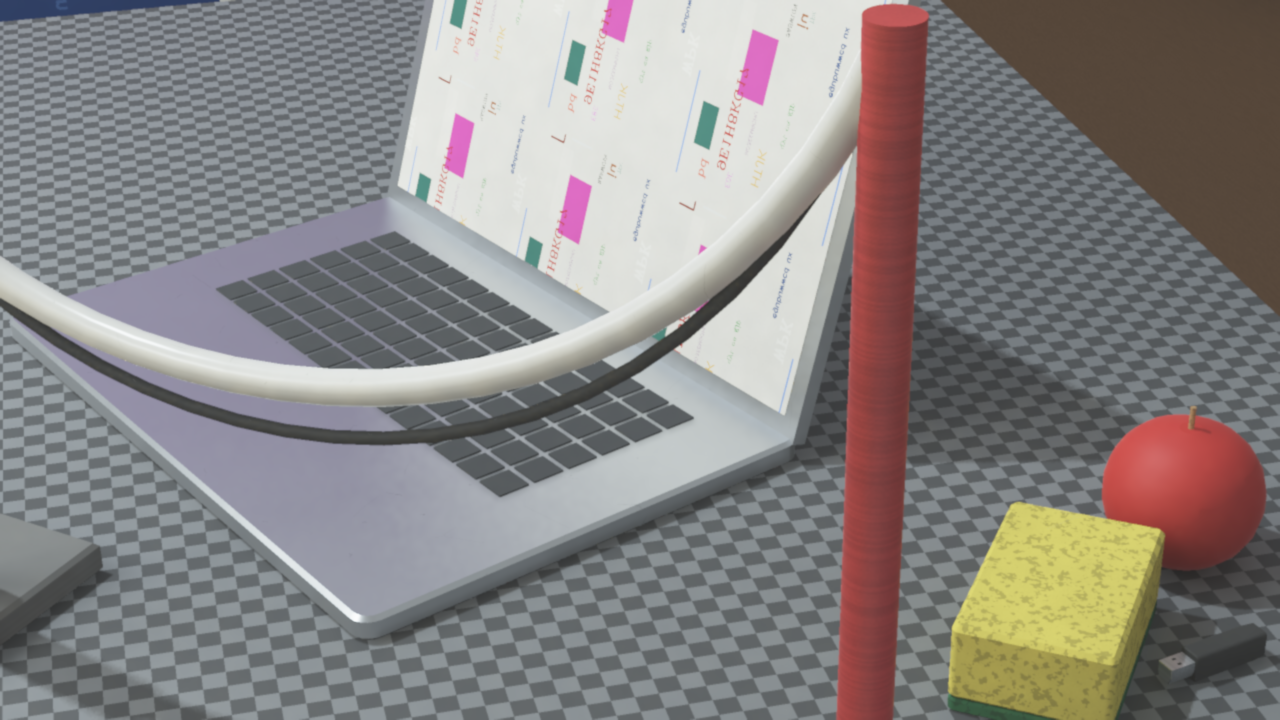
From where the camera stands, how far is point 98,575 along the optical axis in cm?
98.3

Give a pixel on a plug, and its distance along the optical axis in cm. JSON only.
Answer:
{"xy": [1215, 654], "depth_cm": 90.3}

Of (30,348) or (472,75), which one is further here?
(472,75)

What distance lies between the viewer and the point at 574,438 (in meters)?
1.06

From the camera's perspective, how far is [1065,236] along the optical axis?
126.7cm

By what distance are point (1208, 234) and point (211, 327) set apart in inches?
92.07

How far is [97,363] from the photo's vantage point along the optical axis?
0.84m

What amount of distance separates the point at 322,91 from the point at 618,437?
50.5cm

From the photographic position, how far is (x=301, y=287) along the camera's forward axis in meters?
1.20

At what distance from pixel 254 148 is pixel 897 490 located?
0.79 metres

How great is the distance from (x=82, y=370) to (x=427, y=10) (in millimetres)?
290

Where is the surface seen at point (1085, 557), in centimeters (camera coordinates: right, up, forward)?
(17.9, -7.9, 91.4)

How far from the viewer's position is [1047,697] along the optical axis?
0.87 metres

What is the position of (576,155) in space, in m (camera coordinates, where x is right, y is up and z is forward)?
(-0.033, 0.105, 1.165)

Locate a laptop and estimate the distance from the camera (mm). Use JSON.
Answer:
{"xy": [503, 253], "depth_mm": 1216}

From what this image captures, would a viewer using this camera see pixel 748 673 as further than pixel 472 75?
No

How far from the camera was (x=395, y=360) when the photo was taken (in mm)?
1123

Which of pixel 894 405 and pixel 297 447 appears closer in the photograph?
pixel 894 405

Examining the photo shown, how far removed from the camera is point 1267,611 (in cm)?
94.8
